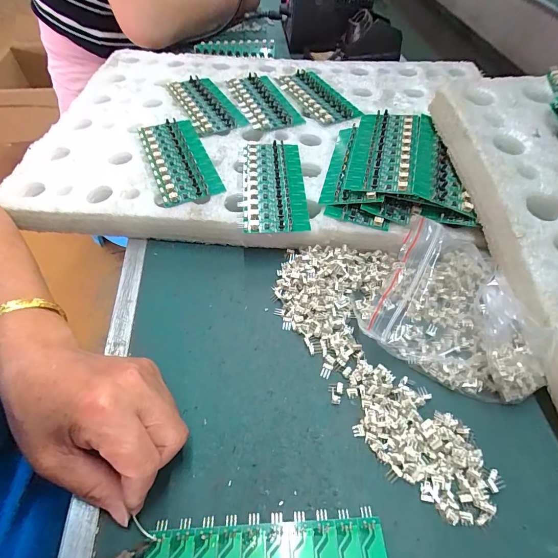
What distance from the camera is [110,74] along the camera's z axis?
50.7 cm

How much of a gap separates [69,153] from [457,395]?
45.1cm

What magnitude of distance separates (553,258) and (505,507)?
0.572 ft

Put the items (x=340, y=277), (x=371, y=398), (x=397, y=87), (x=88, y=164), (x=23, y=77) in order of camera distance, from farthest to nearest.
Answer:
1. (x=23, y=77)
2. (x=397, y=87)
3. (x=88, y=164)
4. (x=340, y=277)
5. (x=371, y=398)

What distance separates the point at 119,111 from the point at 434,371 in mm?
469

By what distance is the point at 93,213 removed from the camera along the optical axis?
0.33 meters

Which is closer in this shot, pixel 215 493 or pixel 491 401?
pixel 215 493

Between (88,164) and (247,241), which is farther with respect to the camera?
(88,164)

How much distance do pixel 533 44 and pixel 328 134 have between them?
21.39 inches

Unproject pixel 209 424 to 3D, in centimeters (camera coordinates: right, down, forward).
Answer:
(-5.1, 10.5, 25.1)

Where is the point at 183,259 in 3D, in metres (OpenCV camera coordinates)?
(-0.096, -0.019, 0.347)

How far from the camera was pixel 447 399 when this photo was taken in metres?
0.26

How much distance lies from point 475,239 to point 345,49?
0.44m

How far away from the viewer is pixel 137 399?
8.10 inches

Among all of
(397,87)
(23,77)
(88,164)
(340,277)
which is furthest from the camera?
(23,77)

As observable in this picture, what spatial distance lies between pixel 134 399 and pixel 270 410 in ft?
0.32

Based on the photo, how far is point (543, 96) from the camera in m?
0.34

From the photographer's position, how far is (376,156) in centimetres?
34.5

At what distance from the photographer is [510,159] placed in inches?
11.75

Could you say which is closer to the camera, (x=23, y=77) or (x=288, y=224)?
(x=288, y=224)

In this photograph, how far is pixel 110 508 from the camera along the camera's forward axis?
0.20 m

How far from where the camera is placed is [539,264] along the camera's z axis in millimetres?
254

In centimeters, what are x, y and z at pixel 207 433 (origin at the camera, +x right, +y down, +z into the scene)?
(-5.1, 11.0, 24.7)
